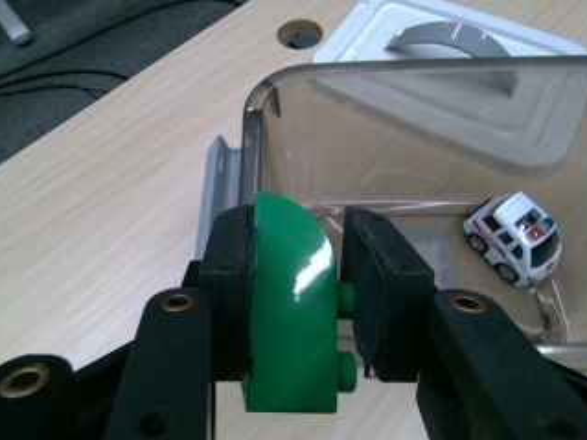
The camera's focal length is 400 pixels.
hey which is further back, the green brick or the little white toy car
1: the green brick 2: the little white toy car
2: the little white toy car
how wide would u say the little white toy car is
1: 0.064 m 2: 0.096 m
1: 0.064 m
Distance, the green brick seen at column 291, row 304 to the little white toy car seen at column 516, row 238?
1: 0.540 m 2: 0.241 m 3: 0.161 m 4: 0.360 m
2: 0.241 m
